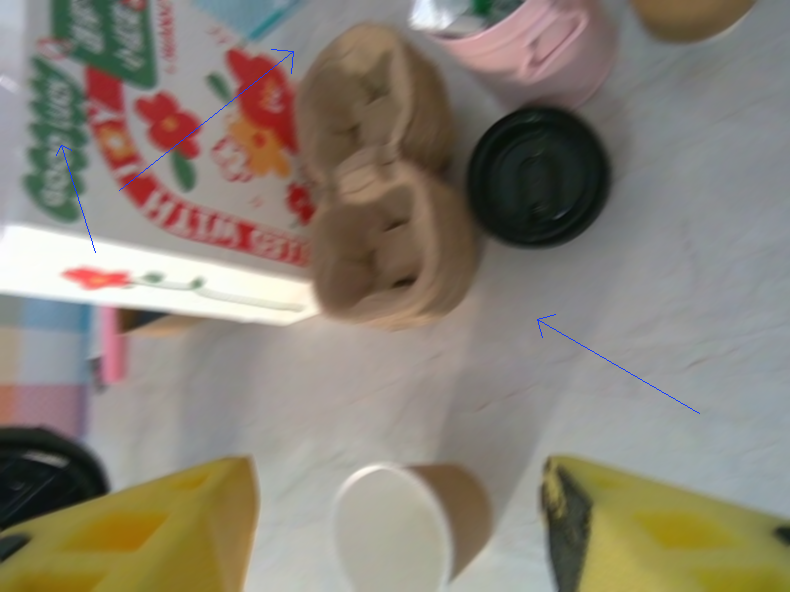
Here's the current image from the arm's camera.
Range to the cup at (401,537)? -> 34.5 centimetres
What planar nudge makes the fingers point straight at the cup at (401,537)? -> right by 0.7 centimetres / down by 23.4 centimetres
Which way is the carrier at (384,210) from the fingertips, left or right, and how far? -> left by 0.6 centimetres
